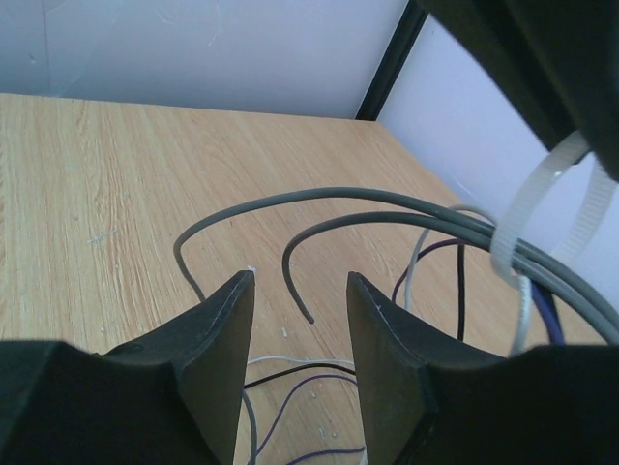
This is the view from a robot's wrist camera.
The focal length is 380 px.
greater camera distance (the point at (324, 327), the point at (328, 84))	the point at (328, 84)
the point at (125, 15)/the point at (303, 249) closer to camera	the point at (303, 249)
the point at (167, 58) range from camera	51.5 cm
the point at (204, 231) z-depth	35.5 cm
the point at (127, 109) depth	45.9 cm
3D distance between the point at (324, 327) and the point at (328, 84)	49.4 cm
